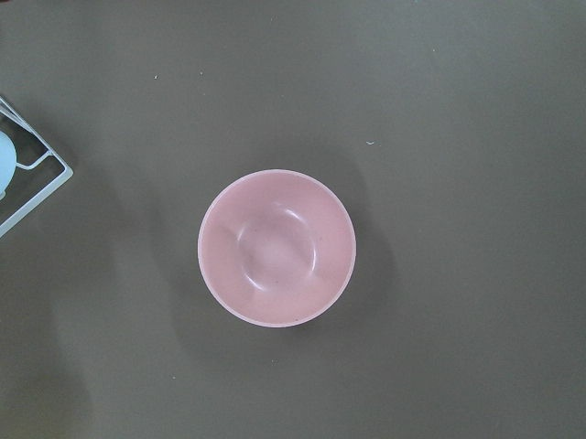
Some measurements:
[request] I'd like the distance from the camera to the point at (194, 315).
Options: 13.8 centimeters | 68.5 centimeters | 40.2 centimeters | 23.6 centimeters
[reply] 40.2 centimeters
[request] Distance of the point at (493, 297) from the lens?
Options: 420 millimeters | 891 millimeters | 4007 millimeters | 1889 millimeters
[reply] 420 millimeters
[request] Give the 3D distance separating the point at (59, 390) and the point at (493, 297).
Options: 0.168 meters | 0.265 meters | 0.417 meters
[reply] 0.417 meters
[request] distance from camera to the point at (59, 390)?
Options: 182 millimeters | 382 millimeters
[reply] 382 millimeters
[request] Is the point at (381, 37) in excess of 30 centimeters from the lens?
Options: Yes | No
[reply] Yes
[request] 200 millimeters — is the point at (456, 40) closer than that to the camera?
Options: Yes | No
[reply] No
